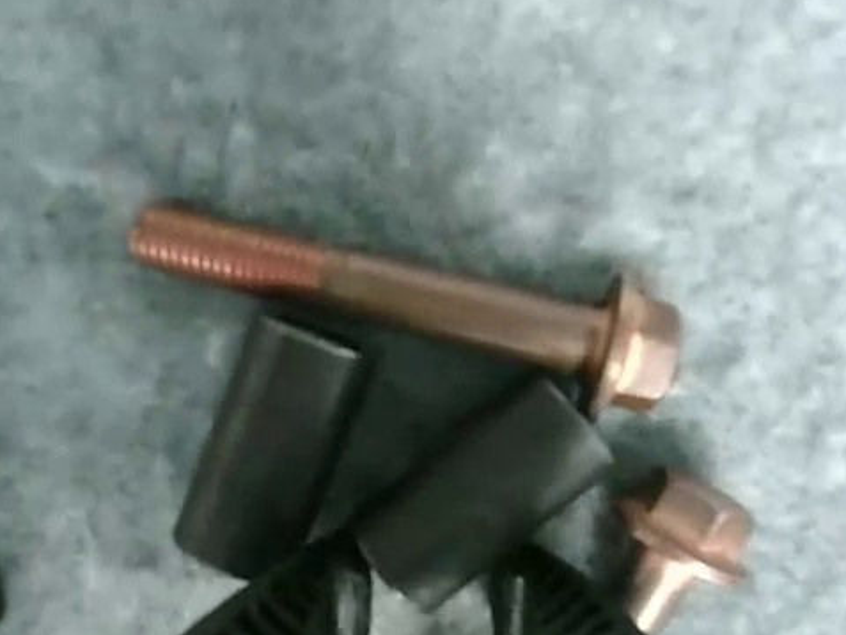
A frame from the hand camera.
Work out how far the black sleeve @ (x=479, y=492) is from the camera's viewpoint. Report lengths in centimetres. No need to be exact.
12 cm.
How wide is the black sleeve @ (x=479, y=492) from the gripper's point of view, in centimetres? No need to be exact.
2 cm.
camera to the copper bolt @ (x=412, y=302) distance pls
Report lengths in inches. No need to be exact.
5 in.
